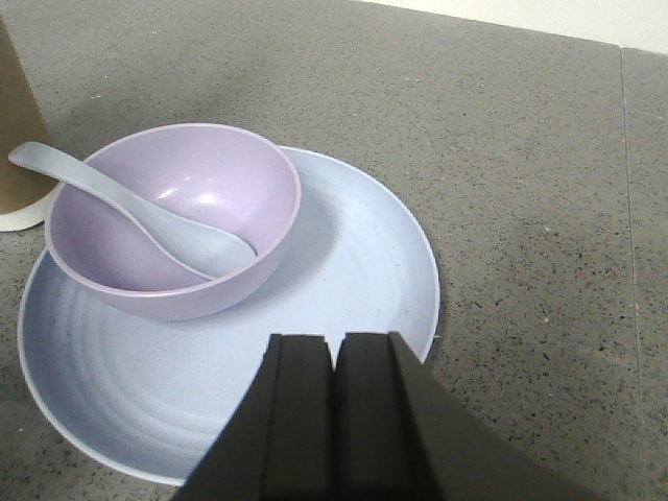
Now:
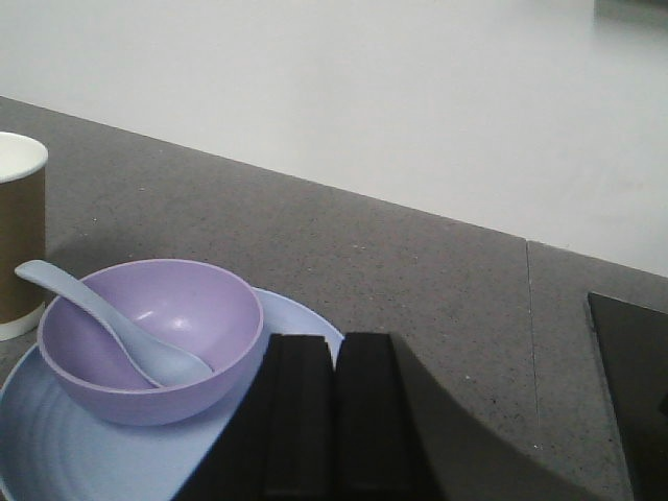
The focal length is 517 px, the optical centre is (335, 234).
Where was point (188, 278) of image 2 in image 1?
[210, 144]
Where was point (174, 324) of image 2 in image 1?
[203, 199]
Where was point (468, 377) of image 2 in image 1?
[548, 229]
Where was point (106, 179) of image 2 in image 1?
[112, 24]
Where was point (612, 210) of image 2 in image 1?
out of view
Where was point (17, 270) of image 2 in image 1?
[10, 157]
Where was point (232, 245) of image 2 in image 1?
[262, 93]
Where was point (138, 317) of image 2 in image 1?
[160, 196]
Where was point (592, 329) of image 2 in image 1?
out of view
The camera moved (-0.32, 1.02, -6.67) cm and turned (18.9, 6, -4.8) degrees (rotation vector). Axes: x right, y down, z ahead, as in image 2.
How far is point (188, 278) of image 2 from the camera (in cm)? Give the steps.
In image 1: (210, 144)
Lens distortion: small
Without the rotation = (210, 144) rotated by (-18.9, -6, 4.8) degrees = (153, 303)
Disparity in x = 153 - 188 = -35 px
Pixels from centre = 153 - 335 = -182 px
Depth = (focal length * move right - pixels from centre * move ahead) / disparity = (517 * (-0.32) - (-182) * (-6.67)) / (-35) = (-165.44 - 1213.94) / (-35) = -1379.38 / (-35) = 39.4 cm
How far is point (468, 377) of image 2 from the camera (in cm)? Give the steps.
In image 1: (548, 229)
Lens distortion: small
Without the rotation = (548, 229) rotated by (-18.9, -6, 4.8) degrees = (489, 419)
Disparity in y = 419 - 377 = 42 px
Pixels from centre = 419 - 234 = 185 px
Depth = (focal length * move down - pixels from centre * move ahead) / disparity = (517 * 1.02 - 185 * (-6.67)) / 42 = (527.34 - (-1233.95)) / 42 = 1761.29 / 42 = 41.9 cm
